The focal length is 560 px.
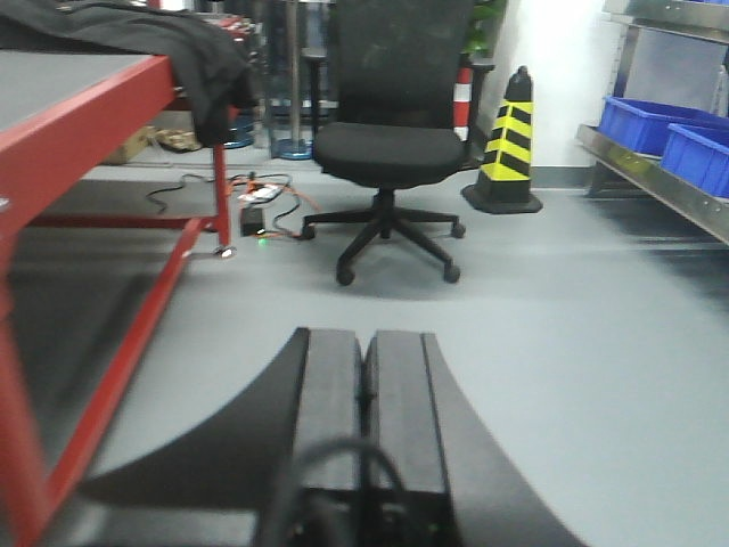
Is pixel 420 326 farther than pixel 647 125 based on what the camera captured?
No

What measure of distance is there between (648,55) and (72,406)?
2601 millimetres

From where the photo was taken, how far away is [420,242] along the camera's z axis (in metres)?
1.965

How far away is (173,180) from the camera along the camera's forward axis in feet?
8.941

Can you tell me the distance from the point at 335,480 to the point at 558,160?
9.313 ft

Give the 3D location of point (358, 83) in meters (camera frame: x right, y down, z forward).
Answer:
(0.025, -0.589, 2.022)

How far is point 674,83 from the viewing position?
8.374 feet

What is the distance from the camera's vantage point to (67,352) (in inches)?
58.11

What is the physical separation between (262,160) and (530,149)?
4.521ft

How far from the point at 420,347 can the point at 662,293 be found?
6.833 feet

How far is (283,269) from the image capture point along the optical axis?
1.944 m

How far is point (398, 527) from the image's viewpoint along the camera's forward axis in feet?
0.256

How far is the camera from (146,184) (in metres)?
2.670

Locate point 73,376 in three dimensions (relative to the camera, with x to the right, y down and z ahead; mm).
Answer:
(-679, 315, 1387)

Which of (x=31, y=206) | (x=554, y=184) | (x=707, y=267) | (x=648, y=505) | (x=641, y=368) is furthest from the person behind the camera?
(x=554, y=184)

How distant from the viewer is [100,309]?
5.470 feet

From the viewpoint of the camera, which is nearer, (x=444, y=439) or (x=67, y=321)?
(x=444, y=439)

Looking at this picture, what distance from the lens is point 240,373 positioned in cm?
144.0

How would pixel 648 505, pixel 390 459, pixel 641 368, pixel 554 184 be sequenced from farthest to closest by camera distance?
pixel 554 184 → pixel 641 368 → pixel 648 505 → pixel 390 459

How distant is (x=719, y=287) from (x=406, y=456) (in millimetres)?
2271

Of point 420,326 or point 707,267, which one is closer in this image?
point 420,326

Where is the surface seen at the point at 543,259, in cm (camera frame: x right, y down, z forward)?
(71.7, 4.2, 210.4)

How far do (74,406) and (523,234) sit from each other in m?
1.723
